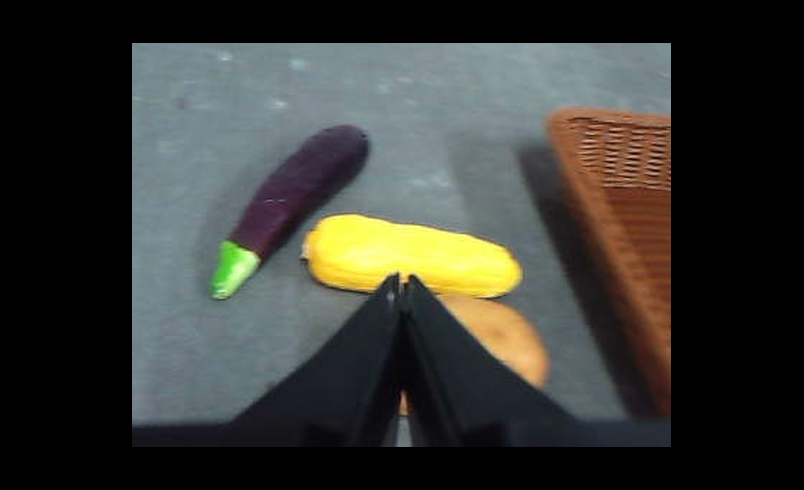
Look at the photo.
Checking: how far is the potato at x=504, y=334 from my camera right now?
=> The scene depth at the potato at x=504, y=334 is 328mm.
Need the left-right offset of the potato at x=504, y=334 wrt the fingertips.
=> Measured sideways from the fingers, the position of the potato at x=504, y=334 is 52mm to the right.
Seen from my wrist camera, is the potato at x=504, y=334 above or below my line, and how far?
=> The TCP, moving up or down in the tool frame to center on the potato at x=504, y=334, needs to go 123mm down.
